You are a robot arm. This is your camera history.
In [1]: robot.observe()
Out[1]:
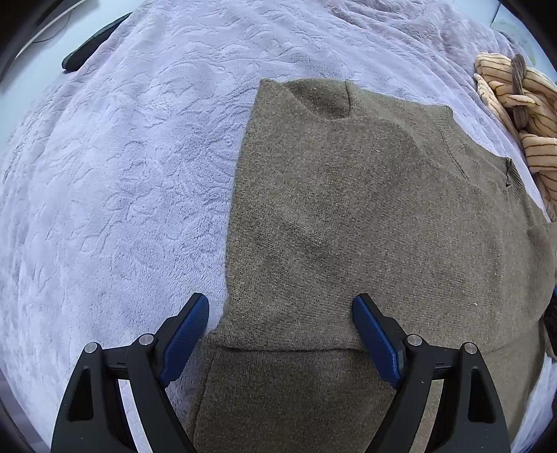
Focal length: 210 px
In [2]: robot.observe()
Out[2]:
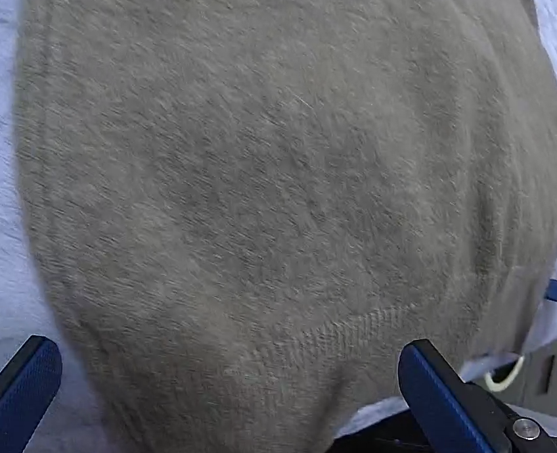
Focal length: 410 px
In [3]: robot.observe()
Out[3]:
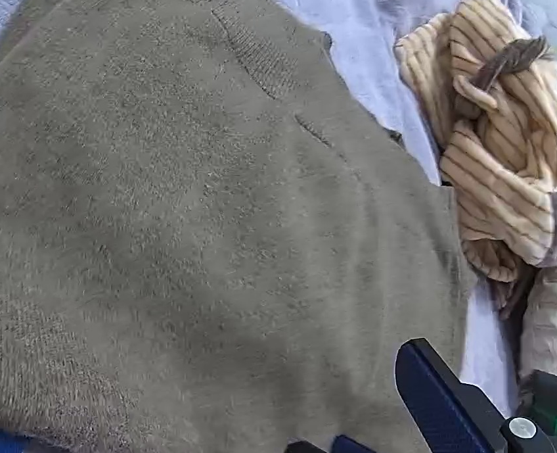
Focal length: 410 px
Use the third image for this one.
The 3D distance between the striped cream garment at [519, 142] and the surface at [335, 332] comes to 357 millimetres.
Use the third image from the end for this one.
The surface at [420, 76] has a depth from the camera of 217 millimetres.
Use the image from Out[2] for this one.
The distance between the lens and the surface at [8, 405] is 71 millimetres.
